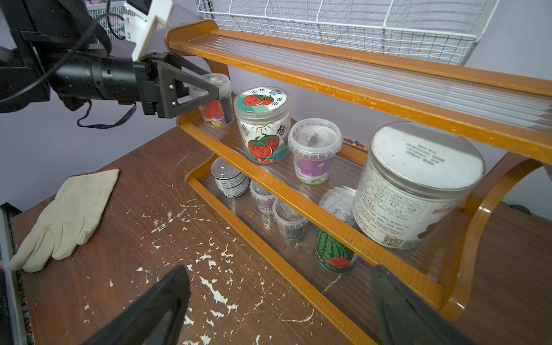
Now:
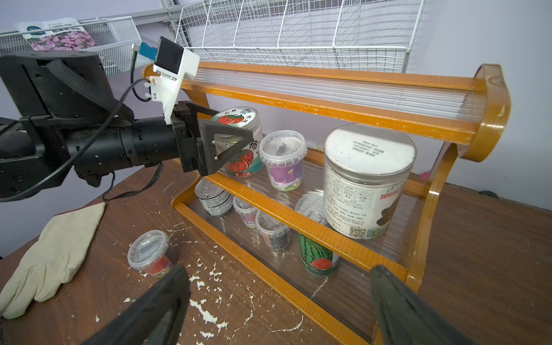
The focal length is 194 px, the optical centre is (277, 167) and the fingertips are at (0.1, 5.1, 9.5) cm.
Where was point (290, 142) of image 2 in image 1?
[322, 132]
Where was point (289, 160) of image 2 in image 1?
[322, 154]
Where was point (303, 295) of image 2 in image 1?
[315, 288]
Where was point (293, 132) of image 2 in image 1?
[327, 122]
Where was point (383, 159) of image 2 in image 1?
[444, 170]
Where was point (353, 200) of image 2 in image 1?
[398, 210]
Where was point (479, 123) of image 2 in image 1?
out of view
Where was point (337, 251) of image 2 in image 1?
[360, 253]
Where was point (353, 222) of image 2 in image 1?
[391, 232]
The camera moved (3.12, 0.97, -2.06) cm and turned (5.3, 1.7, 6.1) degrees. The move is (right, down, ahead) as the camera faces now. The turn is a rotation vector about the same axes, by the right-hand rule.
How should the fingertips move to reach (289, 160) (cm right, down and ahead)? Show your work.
In image 1: (322, 154)
Lens distortion: small
Corrected for the turn = (322, 154) rotated by (-5.3, -1.7, -6.1) degrees = (315, 168)
Disparity in x = 315 - 289 = 26 px
Pixels from centre = 315 - 277 = 38 px
Depth = (focal length × move right - pixels from centre × move ahead) / disparity = (194 × 3.12 - 38 × (-2.06)) / 26 = (605.28 - (-78.28)) / 26 = 683.56 / 26 = 26.3 cm
Right of the camera = (x - centre x) × depth / focal length = (289 - 277) × 26.3 / 194 = 1.6 cm
Down from the camera = (y - centre y) × depth / focal length = (160 - 167) × 26.3 / 194 = -0.9 cm
From the fingertips = (right, down, depth) - fingertips = (1.6, -0.9, 26.3) - (0.1, 5.1, 9.5) = (1.5, -6.0, 16.8) cm
Between the fingers? no
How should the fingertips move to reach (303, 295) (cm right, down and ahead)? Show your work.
In image 1: (315, 288)
Lens distortion: small
Corrected for the turn = (315, 288) rotated by (-5.3, -1.7, -6.1) degrees = (326, 309)
Disparity in x = 326 - 303 = 23 px
Pixels from centre = 326 - 277 = 49 px
Depth = (focal length × move right - pixels from centre × move ahead) / disparity = (194 × 3.12 - 49 × (-2.06)) / 23 = (605.28 - (-100.94)) / 23 = 706.22 / 23 = 30.7 cm
Right of the camera ≈ 4.1 cm
Down from the camera ≈ 18.9 cm
From the fingertips = (right, down, depth) - fingertips = (4.1, 18.9, 30.7) - (0.1, 5.1, 9.5) = (4.0, 13.8, 21.2) cm
Between the fingers? no
